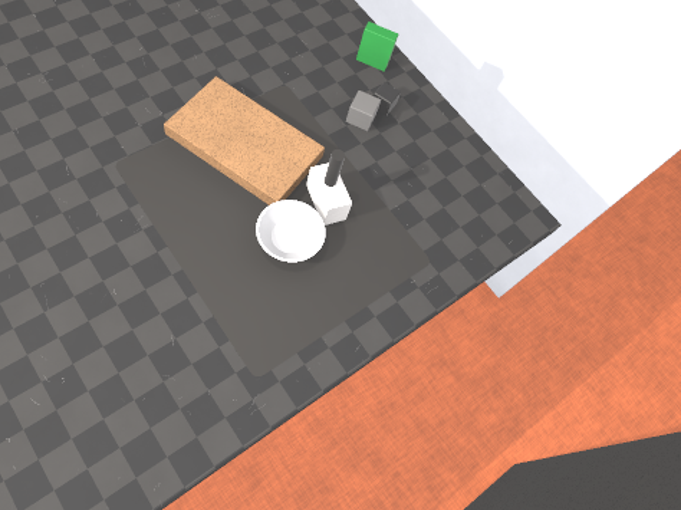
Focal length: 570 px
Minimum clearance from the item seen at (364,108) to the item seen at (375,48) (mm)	81 millimetres
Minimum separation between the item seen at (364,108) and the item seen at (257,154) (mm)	69 millimetres
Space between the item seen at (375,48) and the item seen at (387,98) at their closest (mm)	44 millimetres
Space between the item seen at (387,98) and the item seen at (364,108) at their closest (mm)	7 millimetres
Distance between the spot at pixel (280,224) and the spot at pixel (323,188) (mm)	70 millimetres
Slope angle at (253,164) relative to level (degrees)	0°
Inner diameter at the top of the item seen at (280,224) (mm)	78 millimetres
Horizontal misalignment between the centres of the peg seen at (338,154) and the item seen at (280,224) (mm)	76 millimetres
